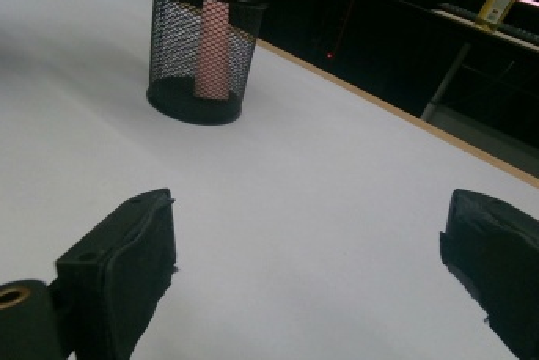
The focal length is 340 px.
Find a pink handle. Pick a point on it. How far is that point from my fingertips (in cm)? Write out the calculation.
Where the fingertips would meet: at (306, 203), depth ~ 11.2 cm
Pink handle: at (216, 54), depth ~ 25.1 cm
Forward = object depth - fingertip depth = 25.1 - 11.2 = 13.9 cm
Right of the fingertips ~ -5.5 cm
Down from the fingertips ~ -10.2 cm
Distance = sqrt(forward**2 + right**2 + down**2) = sqrt(13.9**2 + (-5.5)**2 + (-10.2)**2) = 18.1 cm
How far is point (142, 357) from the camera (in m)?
0.130
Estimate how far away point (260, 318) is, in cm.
15.6
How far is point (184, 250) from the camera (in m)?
0.175
